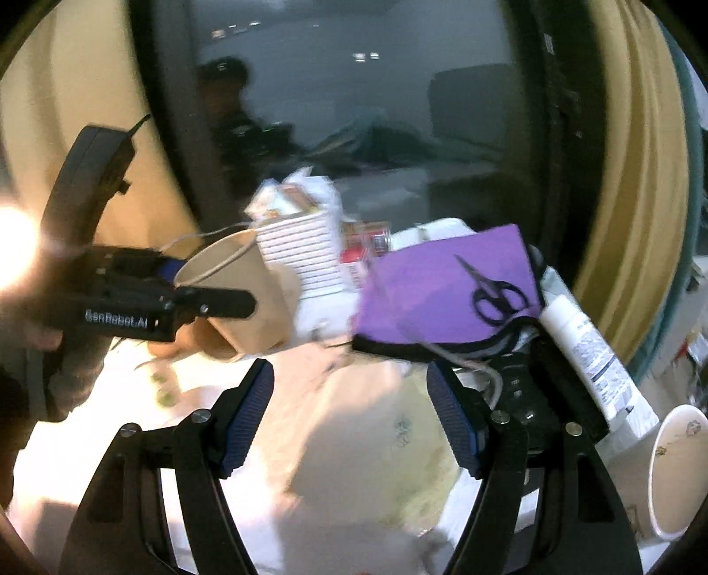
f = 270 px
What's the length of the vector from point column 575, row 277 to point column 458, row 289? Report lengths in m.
0.723

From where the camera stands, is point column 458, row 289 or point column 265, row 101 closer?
point column 458, row 289

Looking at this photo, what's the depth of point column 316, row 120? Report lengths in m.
0.399

